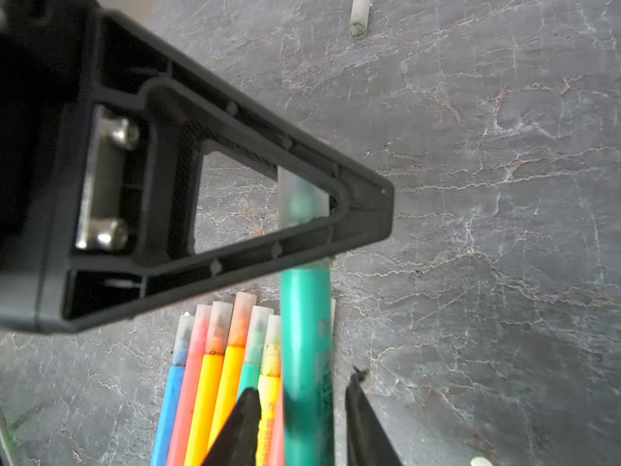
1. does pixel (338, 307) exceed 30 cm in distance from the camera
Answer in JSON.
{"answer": false}
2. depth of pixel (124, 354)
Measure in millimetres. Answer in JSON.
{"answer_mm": 278}
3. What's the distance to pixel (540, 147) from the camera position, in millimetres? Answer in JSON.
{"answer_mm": 175}
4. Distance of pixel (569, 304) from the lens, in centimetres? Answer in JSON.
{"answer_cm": 14.8}
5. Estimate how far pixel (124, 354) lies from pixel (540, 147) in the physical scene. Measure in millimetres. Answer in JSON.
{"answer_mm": 351}
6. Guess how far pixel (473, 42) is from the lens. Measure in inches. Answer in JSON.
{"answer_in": 8.5}
